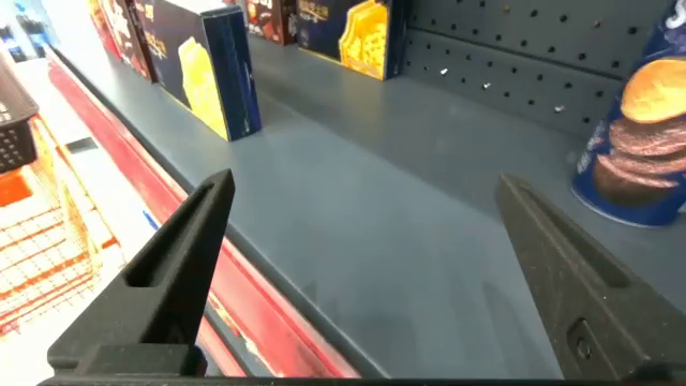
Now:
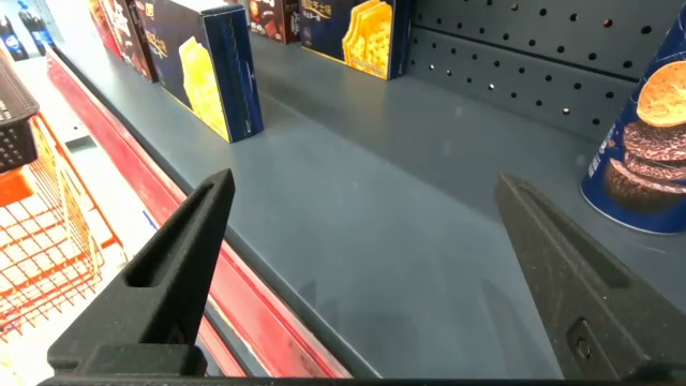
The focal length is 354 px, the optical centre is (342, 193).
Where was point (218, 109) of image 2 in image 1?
[217, 109]
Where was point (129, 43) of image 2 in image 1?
[128, 44]
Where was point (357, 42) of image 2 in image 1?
[353, 43]
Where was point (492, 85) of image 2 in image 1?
[486, 85]
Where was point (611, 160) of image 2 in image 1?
[598, 156]
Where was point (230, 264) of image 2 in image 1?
[232, 261]
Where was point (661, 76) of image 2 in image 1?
[644, 75]
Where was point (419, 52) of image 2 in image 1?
[414, 52]
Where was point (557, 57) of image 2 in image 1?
[548, 57]
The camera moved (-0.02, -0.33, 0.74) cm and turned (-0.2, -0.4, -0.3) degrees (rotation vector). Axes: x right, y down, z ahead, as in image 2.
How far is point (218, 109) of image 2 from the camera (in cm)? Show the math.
Same point in image 1: (217, 109)
Lens distortion: small
Without the rotation = (217, 109) rotated by (0.2, 0.4, 0.3) degrees = (220, 107)
Shift in x = 220 − 218 = 2 px, too small to triangulate
Depth by eye ≈ 30.4 cm
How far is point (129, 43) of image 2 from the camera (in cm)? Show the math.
Same point in image 1: (128, 44)
Lens distortion: small
Without the rotation = (128, 44) rotated by (0.2, 0.4, 0.3) degrees = (132, 42)
Shift in x = 132 − 129 = 3 px, too small to triangulate
Depth by eye ≈ 41.6 cm
